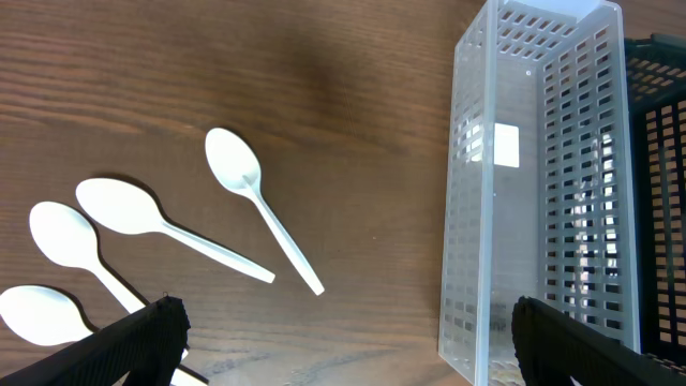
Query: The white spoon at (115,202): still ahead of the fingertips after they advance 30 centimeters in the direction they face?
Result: No
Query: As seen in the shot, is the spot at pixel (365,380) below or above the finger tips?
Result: Below
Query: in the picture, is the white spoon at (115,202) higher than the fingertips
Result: Yes
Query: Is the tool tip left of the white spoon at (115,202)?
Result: No
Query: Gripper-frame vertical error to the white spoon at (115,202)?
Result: 5.9 centimeters down
